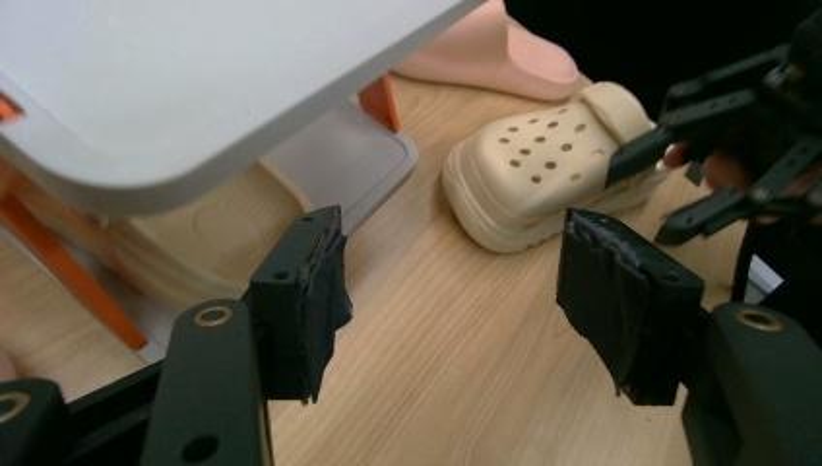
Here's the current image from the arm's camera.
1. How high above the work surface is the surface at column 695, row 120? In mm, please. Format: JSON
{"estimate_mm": 152}
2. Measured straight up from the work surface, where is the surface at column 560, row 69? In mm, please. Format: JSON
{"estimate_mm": 29}
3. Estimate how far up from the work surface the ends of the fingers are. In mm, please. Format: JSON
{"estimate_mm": 167}
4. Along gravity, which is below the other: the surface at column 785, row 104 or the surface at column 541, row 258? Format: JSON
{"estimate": "surface at column 541, row 258"}
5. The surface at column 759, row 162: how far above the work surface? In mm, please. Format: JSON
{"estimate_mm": 145}
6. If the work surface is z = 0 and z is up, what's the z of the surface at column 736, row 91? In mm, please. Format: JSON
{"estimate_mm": 164}
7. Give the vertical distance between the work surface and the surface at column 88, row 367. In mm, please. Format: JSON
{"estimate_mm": 0}
